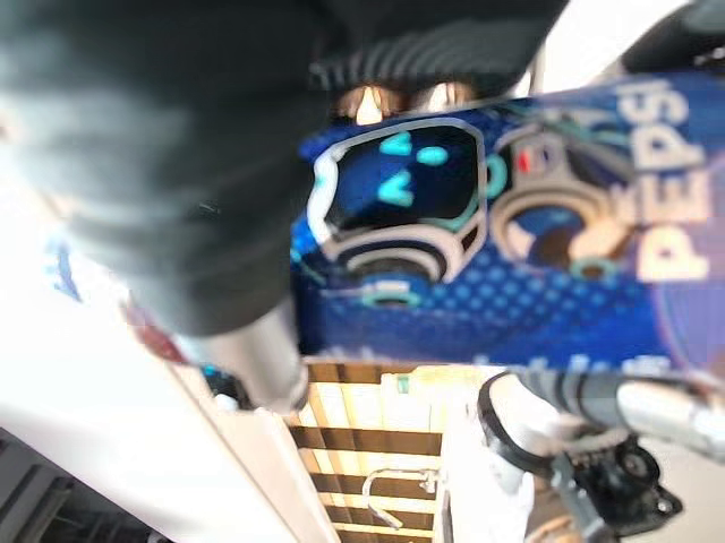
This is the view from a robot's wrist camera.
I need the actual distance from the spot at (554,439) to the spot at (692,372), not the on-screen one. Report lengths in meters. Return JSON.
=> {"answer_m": 0.264}
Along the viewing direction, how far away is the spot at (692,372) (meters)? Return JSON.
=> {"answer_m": 0.083}
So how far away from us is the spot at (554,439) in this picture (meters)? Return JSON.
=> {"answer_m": 0.304}
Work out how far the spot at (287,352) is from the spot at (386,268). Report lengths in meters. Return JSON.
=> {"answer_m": 0.032}
